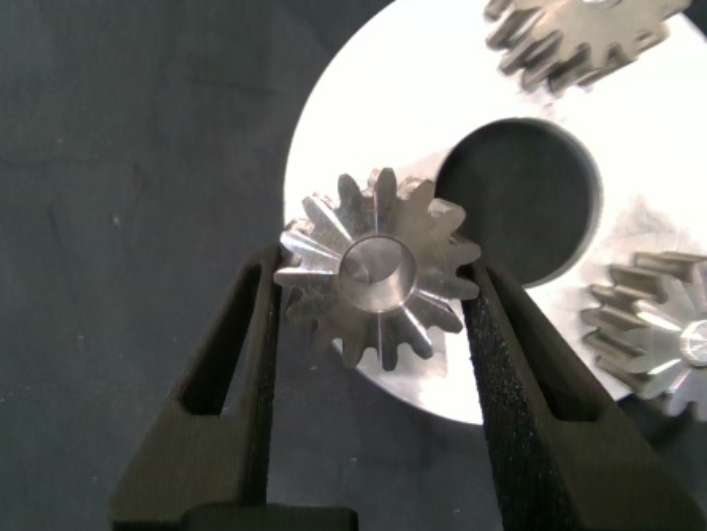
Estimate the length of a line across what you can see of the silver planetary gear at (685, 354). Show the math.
True size ≈ 4.0 cm
Edges: (676, 413), (701, 257)
Size in pixels = sqrt((701 - 676)^2 + (413 - 257)^2) = 158 px
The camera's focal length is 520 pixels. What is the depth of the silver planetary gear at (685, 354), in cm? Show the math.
Distance = focal length * true size / size in pixels = 520 * 4.0 / 158 = 13.2 cm
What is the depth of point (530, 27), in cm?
13.2
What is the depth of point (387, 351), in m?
0.106
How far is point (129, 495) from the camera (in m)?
0.066
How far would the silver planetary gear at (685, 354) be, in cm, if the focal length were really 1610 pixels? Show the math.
Distance = focal length * true size / size in pixels = 1610 * 4.0 / 158 = 40.8 cm
